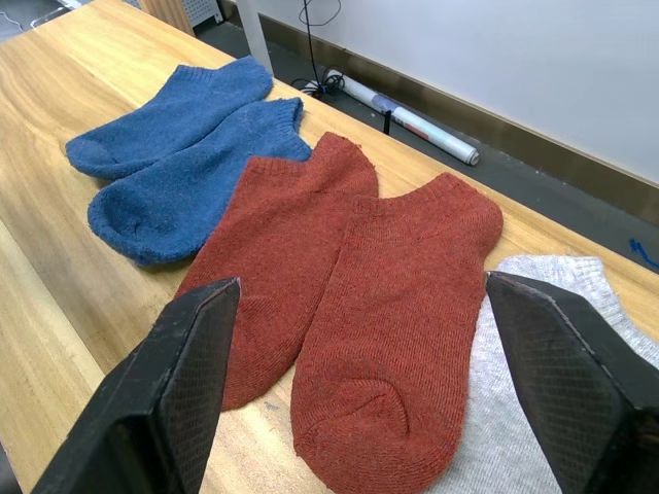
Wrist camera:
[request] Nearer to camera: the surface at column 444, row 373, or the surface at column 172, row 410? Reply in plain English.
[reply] The surface at column 172, row 410 is the nearer one.
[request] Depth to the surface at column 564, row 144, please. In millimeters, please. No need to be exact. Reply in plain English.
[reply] It's 1018mm away.
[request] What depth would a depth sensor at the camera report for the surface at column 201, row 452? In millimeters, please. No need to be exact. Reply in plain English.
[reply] Maybe 74mm.
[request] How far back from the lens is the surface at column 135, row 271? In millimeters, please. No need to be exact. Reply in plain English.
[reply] That's 255mm.
